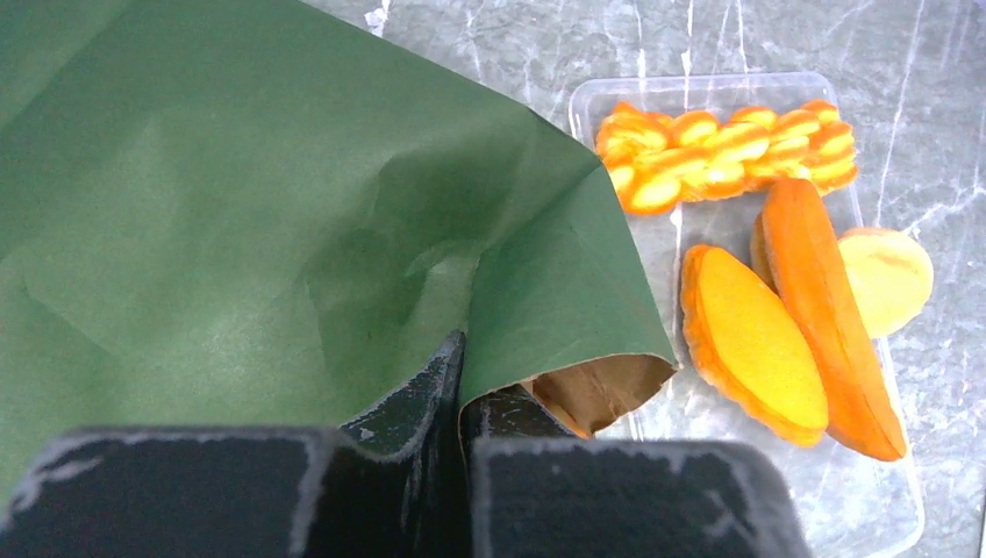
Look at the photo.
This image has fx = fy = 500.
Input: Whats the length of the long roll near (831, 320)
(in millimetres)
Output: Approximately 196 mm
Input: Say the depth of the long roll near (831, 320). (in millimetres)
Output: Approximately 317 mm
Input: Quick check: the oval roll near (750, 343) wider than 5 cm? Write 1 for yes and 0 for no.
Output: 1
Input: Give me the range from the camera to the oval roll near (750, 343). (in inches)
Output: Approximately 12.2 in
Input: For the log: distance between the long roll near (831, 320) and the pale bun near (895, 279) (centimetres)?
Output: Approximately 7.2 cm
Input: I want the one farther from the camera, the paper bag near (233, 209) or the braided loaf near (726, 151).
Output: The braided loaf
